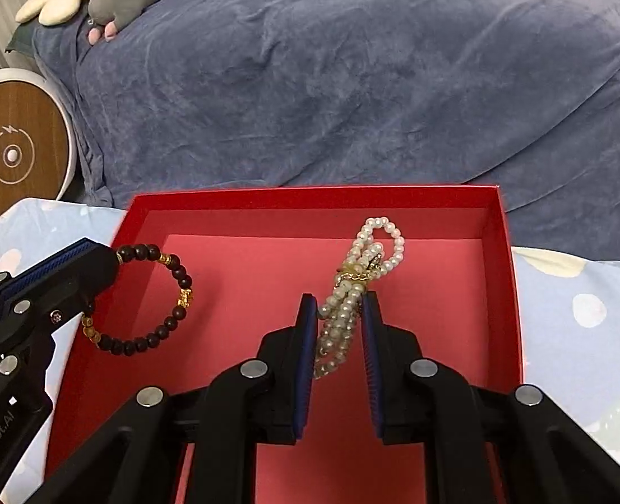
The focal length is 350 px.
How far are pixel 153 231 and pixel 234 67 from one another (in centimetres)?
51.4

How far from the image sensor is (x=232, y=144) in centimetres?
78.3

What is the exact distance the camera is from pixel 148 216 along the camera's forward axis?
0.787 feet

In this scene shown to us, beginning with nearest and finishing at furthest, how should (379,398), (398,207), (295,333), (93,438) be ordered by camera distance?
(93,438) → (379,398) → (295,333) → (398,207)

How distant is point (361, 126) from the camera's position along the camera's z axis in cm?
61.4

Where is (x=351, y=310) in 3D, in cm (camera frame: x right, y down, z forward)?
(1.5, 2.2, 12.7)

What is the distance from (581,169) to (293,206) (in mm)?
577

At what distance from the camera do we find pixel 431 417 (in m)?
0.067

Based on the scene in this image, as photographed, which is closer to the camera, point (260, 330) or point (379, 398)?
point (379, 398)

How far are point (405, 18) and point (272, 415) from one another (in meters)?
0.580

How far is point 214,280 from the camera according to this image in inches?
9.16

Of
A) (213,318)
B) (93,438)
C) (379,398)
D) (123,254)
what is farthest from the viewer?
(213,318)

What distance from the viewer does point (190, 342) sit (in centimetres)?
21.2

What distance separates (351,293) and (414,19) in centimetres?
52.2

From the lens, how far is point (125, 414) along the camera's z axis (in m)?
0.065

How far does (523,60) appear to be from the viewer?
0.408m

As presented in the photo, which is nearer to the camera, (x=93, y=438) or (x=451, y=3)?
(x=93, y=438)

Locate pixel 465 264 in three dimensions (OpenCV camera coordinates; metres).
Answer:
(0.093, 0.009, 0.193)

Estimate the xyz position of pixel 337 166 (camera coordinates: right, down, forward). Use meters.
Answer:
(0.056, -0.175, 0.691)

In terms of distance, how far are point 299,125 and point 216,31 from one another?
27.1 centimetres

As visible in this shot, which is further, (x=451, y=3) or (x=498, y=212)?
(x=451, y=3)

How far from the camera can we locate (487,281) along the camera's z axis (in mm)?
178

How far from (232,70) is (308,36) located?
0.613 feet
